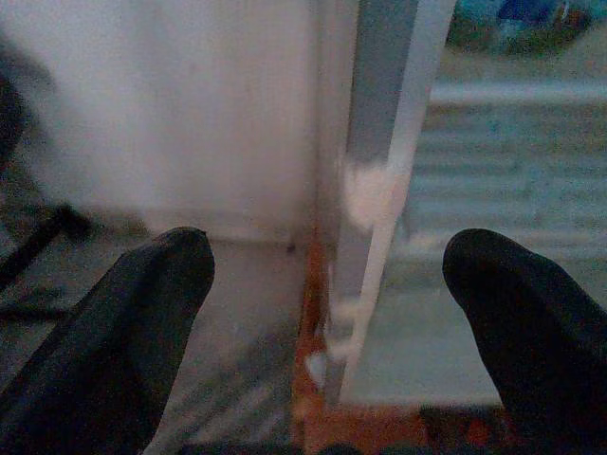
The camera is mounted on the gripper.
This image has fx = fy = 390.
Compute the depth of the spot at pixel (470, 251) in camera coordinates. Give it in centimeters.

9.3 centimeters

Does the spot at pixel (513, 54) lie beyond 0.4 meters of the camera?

no

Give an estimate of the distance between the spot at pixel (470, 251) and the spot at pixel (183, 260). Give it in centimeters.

6.8 centimeters

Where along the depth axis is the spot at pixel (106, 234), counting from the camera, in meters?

0.928 meters

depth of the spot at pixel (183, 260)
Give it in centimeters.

8.5 centimeters

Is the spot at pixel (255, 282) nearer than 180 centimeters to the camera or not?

yes

